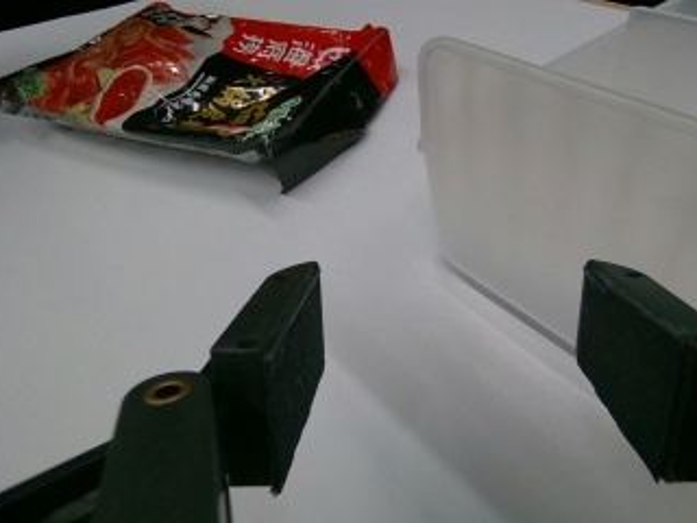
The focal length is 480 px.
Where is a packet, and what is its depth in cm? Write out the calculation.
Location: (199, 75)
Edges: (7, 74), (375, 114)
Apparent size = sqrt((375 - 7)^2 + (114 - 74)^2) = 370 px
True size ≈ 22.3 cm
Depth = focal length * true size / apparent size = 480 * 22.3 / 370 = 28.9 cm
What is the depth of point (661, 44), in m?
0.220
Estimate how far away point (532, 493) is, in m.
0.128
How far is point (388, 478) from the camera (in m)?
0.133
